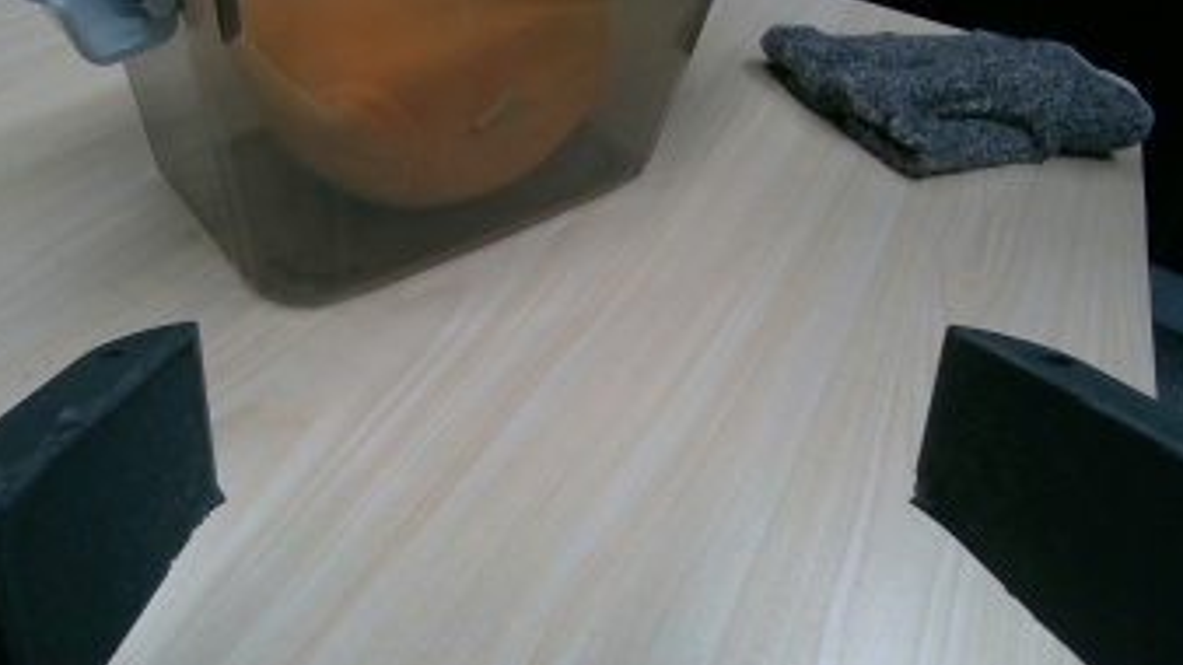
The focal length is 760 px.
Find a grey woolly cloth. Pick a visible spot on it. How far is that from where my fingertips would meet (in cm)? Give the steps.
Where the fingertips would meet: pixel (561, 351), depth ≈ 11.4 cm
Grey woolly cloth: pixel (953, 92), depth ≈ 39.7 cm
Ahead = object depth - fingertip depth = 39.7 - 11.4 = 28.3 cm
Right of the fingertips ≈ 23.1 cm
Down from the fingertips ≈ -11.7 cm
Straight-line distance = sqrt(ahead^2 + right^2 + down^2) = sqrt(28.3^2 + 23.1^2 + (-11.7)^2) = 38.4 cm
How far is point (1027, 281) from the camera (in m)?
0.324
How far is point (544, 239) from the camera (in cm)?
31.4
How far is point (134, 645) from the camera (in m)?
0.182
